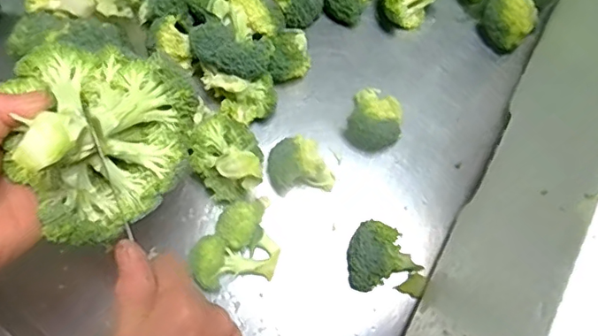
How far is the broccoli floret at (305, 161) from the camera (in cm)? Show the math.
Endpoints: (267, 172), (332, 173)
Real size ≈ 5.6 cm
Size in the image = √((332 - 267)² + (173 - 172)²) = 65 px
Focal length ≈ 530 px
Distance from the camera = focal length · real size / size in the image = 530 · 5.6 / 65 = 45.7 cm
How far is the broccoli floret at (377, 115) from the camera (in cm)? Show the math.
Endpoints: (372, 87), (372, 151)
Real size ≈ 5.6 cm
Size in the image = 151 - 87 = 64 px
Distance from the camera = focal length · real size / size in the image = 530 · 5.6 / 64 = 46.4 cm
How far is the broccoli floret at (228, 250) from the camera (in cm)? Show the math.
Endpoints: (188, 264), (278, 246)
Real size ≈ 7.6 cm
Size in the image = √((278 - 188)² + (264 - 246)²) = 92 px
Distance from the camera = focal length · real size / size in the image = 530 · 7.6 / 92 = 43.8 cm
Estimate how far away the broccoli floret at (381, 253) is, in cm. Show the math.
Endpoints: (347, 268), (424, 268)
Real size ≈ 6.3 cm
Size in the image = 424 - 347 = 77 px
Distance from the camera = focal length · real size / size in the image = 530 · 6.3 / 77 = 43.4 cm
